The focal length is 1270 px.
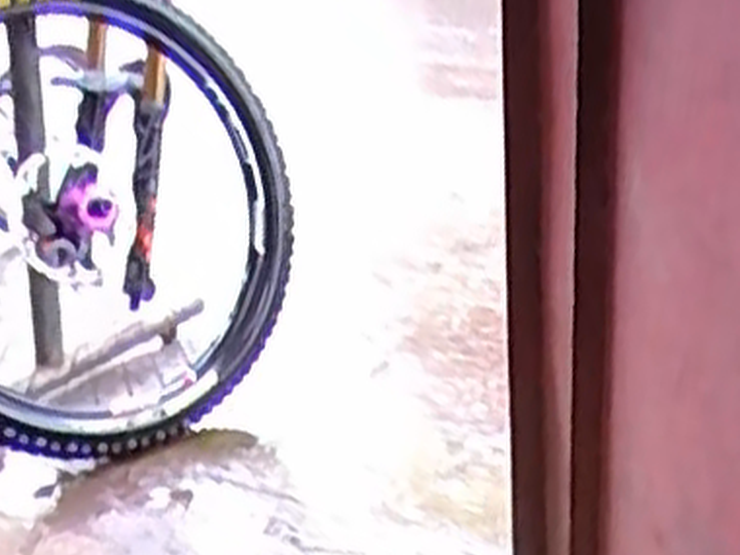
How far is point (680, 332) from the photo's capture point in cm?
76.5

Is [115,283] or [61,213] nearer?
[61,213]

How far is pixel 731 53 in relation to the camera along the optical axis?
0.633 metres

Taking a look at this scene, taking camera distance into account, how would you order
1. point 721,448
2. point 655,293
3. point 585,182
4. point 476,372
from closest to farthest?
point 721,448 → point 655,293 → point 585,182 → point 476,372

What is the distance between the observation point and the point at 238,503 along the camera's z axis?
1670 millimetres

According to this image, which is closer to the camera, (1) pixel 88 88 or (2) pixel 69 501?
(2) pixel 69 501

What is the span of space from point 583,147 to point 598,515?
0.938 feet

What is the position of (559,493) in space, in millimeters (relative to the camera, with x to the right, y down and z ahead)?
(159, 181, 1056)

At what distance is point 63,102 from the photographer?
204.1 cm

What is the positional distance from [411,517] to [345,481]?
0.141 metres

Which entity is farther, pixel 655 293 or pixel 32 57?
pixel 32 57

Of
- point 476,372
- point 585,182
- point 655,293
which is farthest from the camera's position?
point 476,372

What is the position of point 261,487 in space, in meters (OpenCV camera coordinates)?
(-0.143, 0.280, 1.694)

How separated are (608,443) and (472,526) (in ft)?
2.058

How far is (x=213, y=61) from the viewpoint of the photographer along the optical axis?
187.0 centimetres

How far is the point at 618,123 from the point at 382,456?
3.236 feet

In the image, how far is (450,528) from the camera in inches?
60.45

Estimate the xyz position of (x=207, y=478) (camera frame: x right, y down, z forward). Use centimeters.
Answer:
(-22.0, 27.2, 173.0)

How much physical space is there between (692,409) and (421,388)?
1229 millimetres

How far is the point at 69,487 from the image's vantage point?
172.4 cm

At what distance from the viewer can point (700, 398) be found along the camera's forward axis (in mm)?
741

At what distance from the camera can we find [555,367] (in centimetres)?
103.8

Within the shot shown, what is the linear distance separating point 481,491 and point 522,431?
45.6 cm
